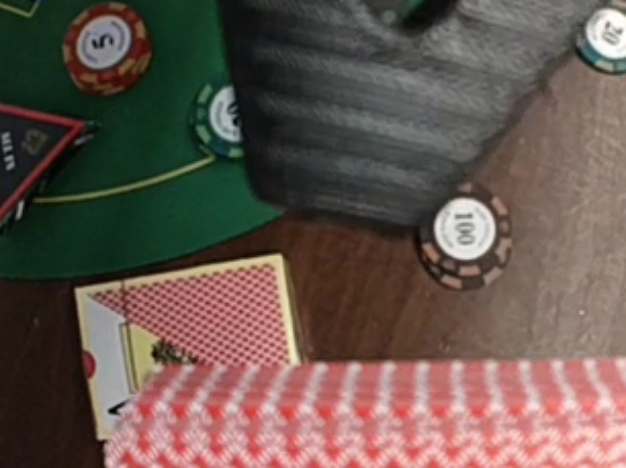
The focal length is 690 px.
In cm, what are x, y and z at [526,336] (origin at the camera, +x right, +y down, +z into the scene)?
(9.3, 4.4, 28.7)

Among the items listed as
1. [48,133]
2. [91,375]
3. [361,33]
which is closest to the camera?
[361,33]

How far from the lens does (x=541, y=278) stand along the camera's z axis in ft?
0.952

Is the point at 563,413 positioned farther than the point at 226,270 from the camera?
No

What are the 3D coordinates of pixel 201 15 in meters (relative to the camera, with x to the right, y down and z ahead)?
(-0.054, -0.103, 0.312)

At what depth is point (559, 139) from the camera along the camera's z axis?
29.7 centimetres

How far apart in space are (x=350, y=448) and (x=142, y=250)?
0.250 meters

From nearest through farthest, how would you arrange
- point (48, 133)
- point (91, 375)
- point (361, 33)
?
point (361, 33) → point (91, 375) → point (48, 133)

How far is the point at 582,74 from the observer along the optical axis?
0.986ft

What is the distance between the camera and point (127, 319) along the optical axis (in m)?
0.278

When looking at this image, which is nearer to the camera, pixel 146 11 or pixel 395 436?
pixel 395 436

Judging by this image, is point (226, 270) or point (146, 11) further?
point (146, 11)

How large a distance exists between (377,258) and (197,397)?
22.7cm

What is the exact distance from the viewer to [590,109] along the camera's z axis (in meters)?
0.298

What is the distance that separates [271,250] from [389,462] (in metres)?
0.238

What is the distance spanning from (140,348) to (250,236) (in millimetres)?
68

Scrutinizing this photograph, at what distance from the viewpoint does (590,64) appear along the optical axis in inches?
11.81

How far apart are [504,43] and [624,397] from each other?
40 mm

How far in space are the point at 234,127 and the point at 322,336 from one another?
0.097 meters

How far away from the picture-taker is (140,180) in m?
0.304

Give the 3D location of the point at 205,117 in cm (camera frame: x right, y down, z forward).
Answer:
(-4.7, -5.1, 29.6)

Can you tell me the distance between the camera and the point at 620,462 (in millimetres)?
60

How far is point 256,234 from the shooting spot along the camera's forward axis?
0.300m
